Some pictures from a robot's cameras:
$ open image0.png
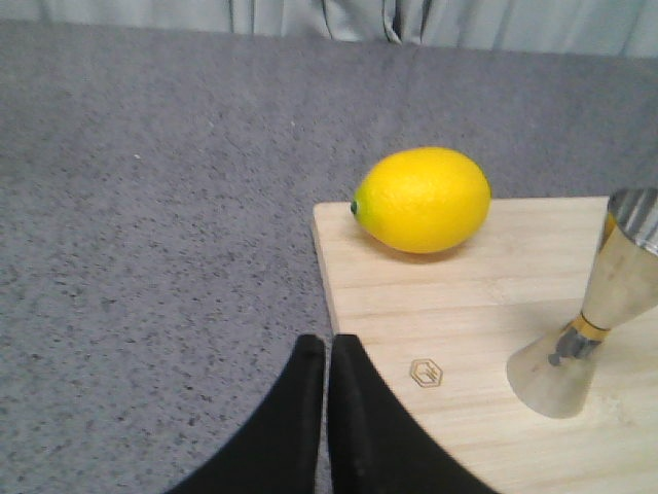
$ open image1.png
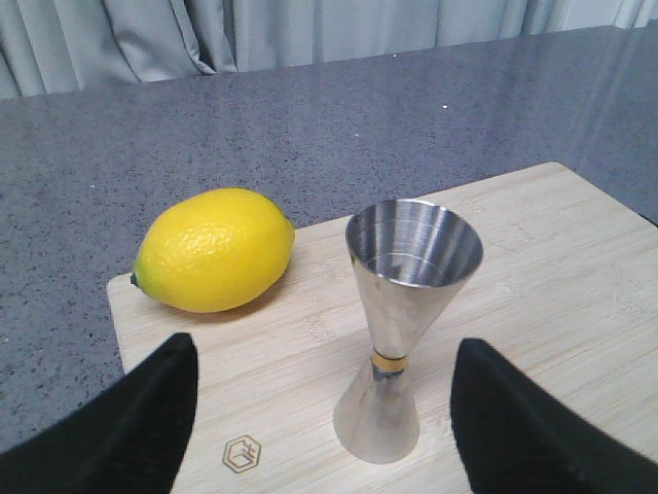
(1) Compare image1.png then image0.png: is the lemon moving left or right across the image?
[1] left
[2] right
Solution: [2]
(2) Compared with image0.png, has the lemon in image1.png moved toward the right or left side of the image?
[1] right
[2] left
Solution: [2]
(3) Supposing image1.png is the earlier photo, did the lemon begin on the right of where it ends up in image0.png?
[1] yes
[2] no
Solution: [2]
